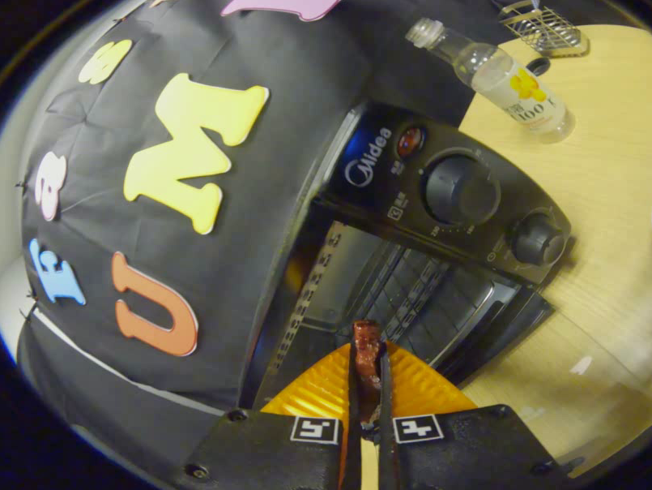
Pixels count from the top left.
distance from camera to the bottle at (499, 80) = 14.6 centimeters
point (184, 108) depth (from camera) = 43.6 centimeters
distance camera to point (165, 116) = 44.0 centimeters
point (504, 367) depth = 16.7 centimeters
